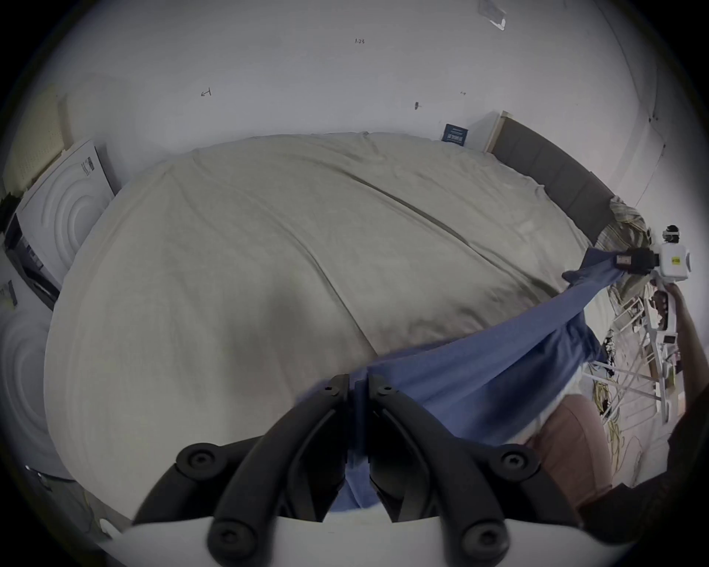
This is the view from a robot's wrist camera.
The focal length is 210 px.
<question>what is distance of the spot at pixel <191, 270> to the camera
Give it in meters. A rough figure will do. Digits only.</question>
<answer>0.28</answer>
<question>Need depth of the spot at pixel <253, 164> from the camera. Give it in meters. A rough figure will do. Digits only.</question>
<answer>0.50</answer>
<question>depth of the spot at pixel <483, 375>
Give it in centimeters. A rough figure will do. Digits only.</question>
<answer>15</answer>
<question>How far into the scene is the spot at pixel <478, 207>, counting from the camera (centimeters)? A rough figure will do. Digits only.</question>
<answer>51</answer>
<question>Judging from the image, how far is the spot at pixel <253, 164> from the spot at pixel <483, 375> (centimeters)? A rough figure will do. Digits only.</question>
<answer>68</answer>
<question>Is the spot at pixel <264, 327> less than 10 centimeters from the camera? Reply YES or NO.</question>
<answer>NO.</answer>
